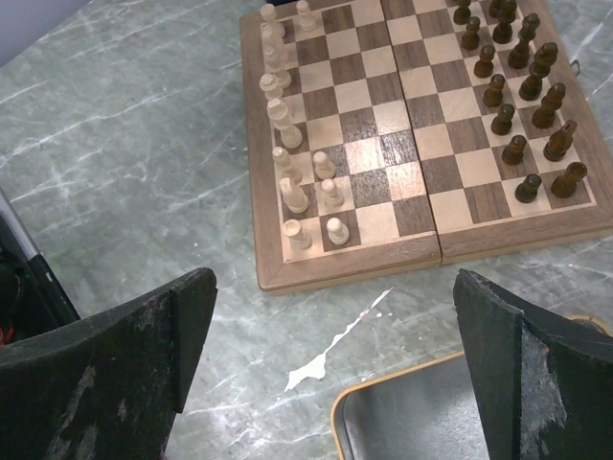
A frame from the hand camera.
In the gripper's forward direction, the gap from the tips to the square wooden chessboard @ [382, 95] measures 24.3 centimetres.
Centering the tool tip on the square wooden chessboard calls for a sideways translation of 3.4 centimetres to the right.
